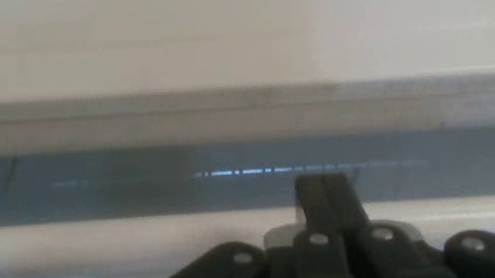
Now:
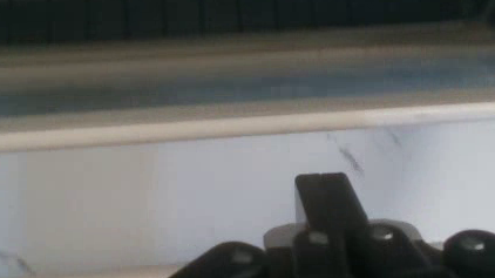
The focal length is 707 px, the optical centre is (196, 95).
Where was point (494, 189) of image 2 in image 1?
out of view
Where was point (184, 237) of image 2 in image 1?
out of view
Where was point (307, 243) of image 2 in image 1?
on the gripper
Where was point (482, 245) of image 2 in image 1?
on the gripper
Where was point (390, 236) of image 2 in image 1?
on the gripper
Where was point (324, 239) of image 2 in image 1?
on the gripper
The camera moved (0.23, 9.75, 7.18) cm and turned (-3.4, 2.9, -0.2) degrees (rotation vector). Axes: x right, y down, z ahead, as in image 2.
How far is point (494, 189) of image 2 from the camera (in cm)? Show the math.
Same point in image 1: out of view, so can't triangulate
Depth by eye ≈ 46.2 cm
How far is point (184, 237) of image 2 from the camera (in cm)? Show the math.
Same point in image 1: out of view, so can't triangulate
Depth by eye ≈ 43.5 cm
